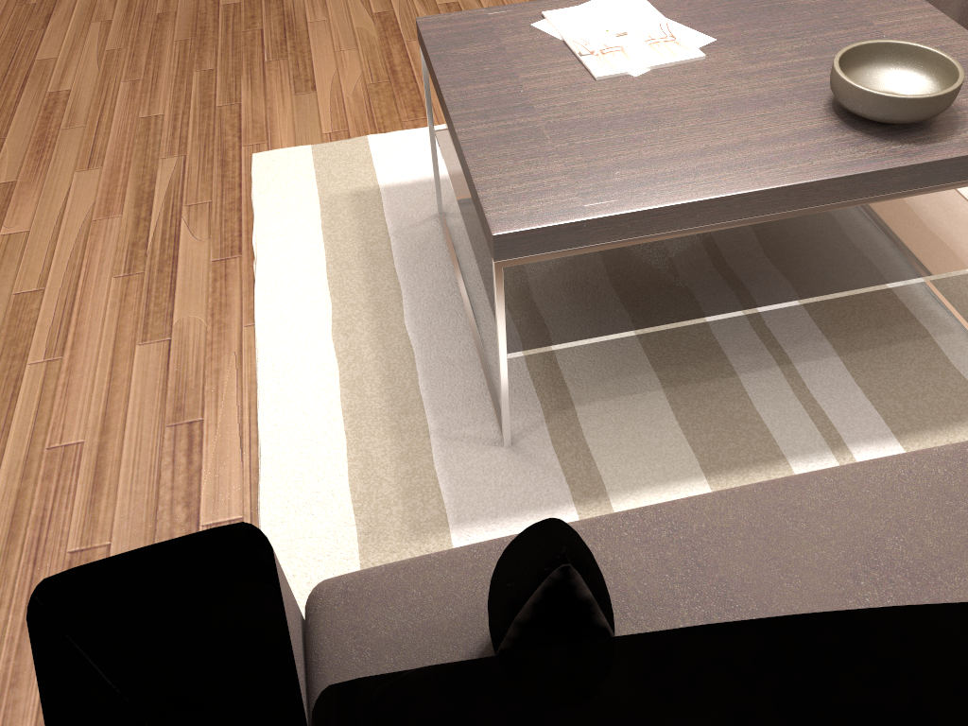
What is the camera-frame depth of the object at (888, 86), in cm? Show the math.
Edge pixels: (830, 74), (960, 89)
Real size across the view: about 23.9 cm
Size in pixels = sqrt((960 - 830)^2 + (89 - 74)^2) = 131 px
Focal length: about 840 px
Distance = focal length * real size / size in pixels = 840 * 23.9 / 131 = 153.3 cm
